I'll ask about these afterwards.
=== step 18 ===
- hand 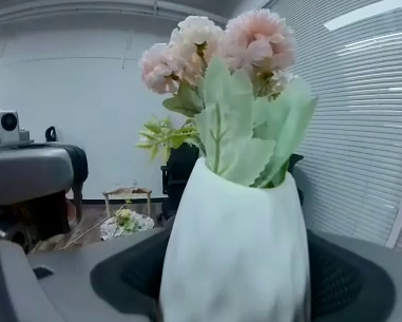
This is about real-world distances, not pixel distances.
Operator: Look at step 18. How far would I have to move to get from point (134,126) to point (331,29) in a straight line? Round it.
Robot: 8 ft.
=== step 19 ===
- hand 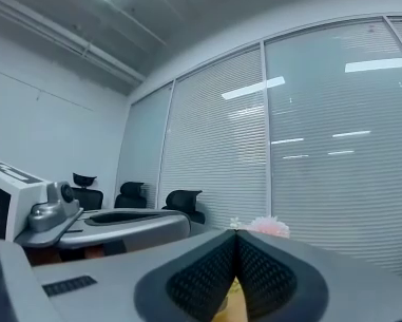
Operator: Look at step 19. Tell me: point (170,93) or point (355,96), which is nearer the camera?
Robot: Point (355,96).
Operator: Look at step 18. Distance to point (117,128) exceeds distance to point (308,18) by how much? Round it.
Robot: 5 ft.
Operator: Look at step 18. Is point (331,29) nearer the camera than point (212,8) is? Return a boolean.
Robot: True
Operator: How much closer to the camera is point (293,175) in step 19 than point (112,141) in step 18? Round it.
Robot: 5 ft.
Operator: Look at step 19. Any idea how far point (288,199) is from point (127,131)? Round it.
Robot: 8 ft.
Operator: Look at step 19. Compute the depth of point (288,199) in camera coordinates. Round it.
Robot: 3 ft.
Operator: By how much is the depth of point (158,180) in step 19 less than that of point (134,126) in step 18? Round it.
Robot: 2 ft.
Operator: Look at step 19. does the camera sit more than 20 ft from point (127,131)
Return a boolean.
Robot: False
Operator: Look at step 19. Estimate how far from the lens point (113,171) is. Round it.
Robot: 8 ft.
